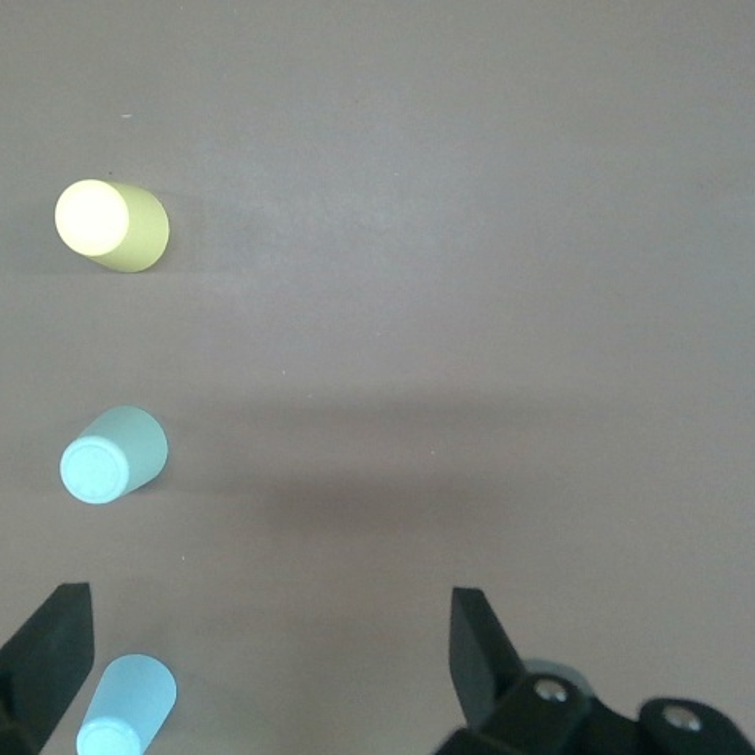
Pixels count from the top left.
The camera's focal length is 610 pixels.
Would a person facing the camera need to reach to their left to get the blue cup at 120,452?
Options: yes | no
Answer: no
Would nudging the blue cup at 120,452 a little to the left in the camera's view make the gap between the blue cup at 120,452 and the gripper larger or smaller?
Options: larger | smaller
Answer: larger
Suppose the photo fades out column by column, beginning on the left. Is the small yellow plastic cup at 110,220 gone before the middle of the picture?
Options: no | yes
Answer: yes
